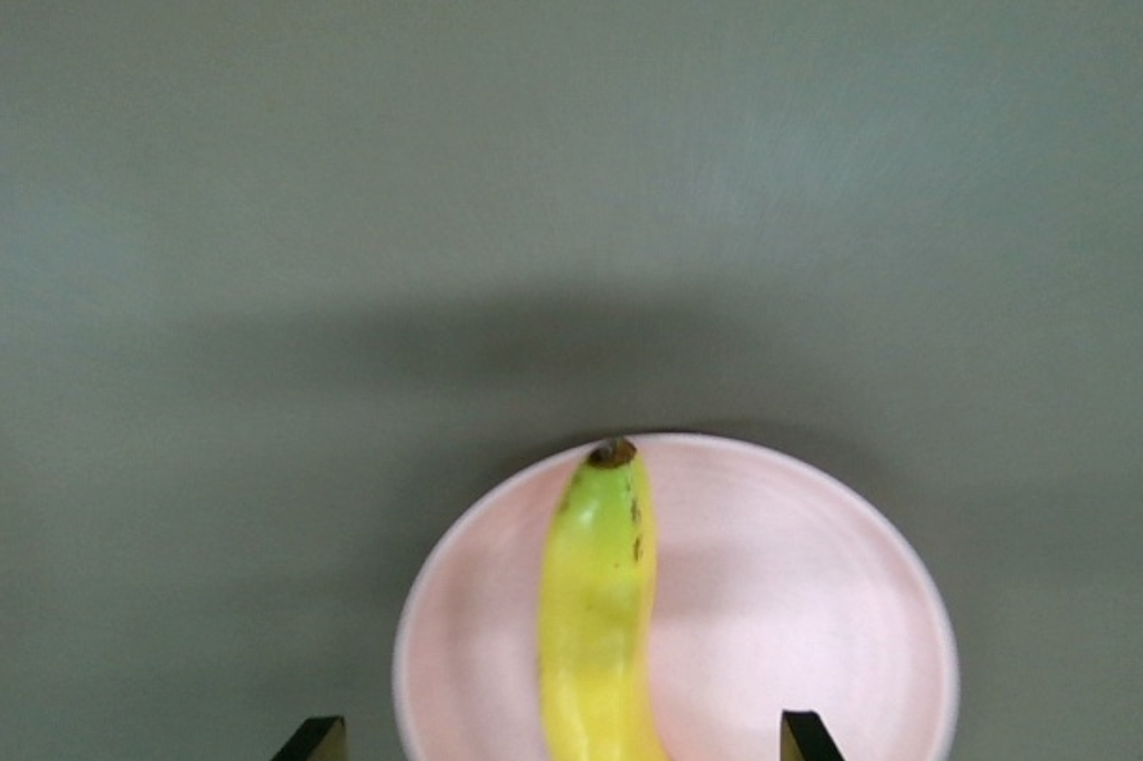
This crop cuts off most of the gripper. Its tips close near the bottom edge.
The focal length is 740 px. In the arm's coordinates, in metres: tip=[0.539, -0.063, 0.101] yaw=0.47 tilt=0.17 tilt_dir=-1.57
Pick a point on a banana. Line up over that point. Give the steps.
Banana: pixel (604, 665)
Going straight down, the gripper lands at: (593, 582)
Gap right in the picture ≈ 0.002 m
Gap up in the picture ≈ -0.033 m
Picture right, in the arm's axes = (cos(yaw), sin(yaw)) = (cos(0.47), sin(0.47)) = (0.892, 0.453)
Picture up, in the arm's axes = (-sin(yaw), cos(yaw)) = (-0.453, 0.892)
Move = gap right × picture right + gap up × picture up = 0.002 × (0.892, 0.453) + (-0.033) × (-0.453, 0.892) = (0.017, -0.029) m
New position = tip + move = (0.539, -0.063) + (0.017, -0.029) = (0.556, -0.092) m
Length of the move = √(0.017² + (-0.029)²) = 0.034 m
Lined up already (within 0.02 m)? 0.034 ≥ 0.02, so no
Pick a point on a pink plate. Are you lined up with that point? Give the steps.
Pink plate: pixel (817, 608)
Going straight down, the gripper lands at: (593, 582)
Gap right in the picture ≈ 0.077 m
Gap up in the picture ≈ -0.021 m
Picture right, in the arm's axes = (cos(yaw), sin(yaw)) = (cos(0.47), sin(0.47)) = (0.892, 0.453)
Picture up, in the arm's axes = (-sin(yaw), cos(yaw)) = (-0.453, 0.892)
Move = gap right × picture right + gap up × picture up = 0.077 × (0.892, 0.453) + (-0.021) × (-0.453, 0.892) = (0.078, 0.016) m
New position = tip + move = (0.539, -0.063) + (0.078, 0.016) = (0.617, -0.047) m
Length of the move = √(0.078² + 0.016²) = 0.080 m
Lined up (within 0.02 m)? 0.080 ≥ 0.02, so no
